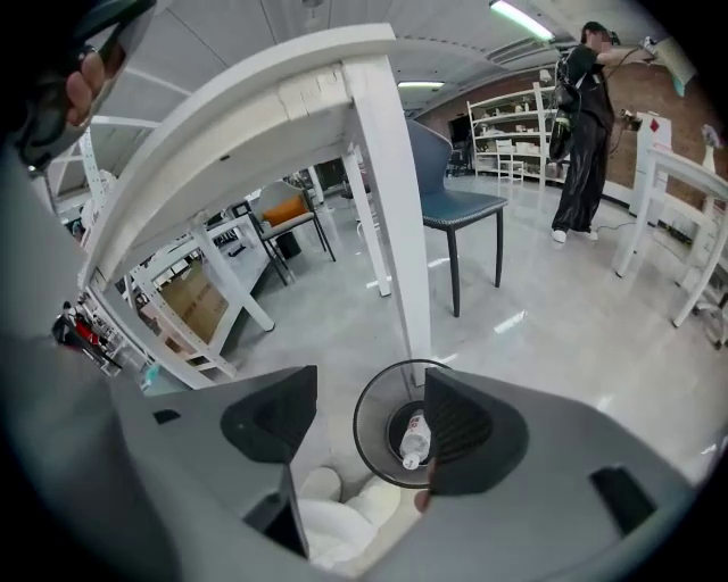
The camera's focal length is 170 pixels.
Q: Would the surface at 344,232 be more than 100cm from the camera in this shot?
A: yes
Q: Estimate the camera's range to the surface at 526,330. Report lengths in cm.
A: 53.2cm
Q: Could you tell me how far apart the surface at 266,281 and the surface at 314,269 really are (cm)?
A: 54.6cm
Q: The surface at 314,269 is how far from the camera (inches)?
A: 57.0in
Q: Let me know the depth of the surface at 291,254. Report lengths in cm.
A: 190.2cm
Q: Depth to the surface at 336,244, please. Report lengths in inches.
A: 70.9in
